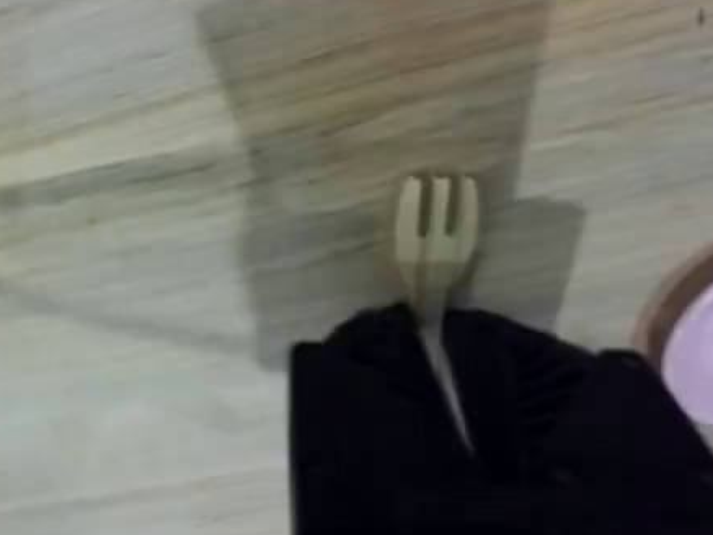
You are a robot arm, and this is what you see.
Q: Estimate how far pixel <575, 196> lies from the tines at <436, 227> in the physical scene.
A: about 44 mm
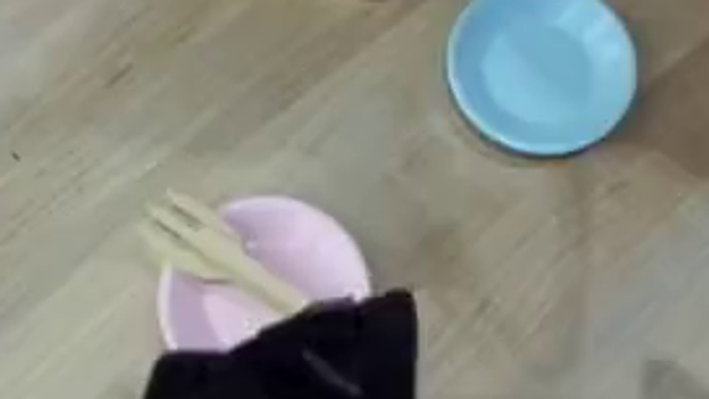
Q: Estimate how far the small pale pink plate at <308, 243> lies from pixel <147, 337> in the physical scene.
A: about 71 mm
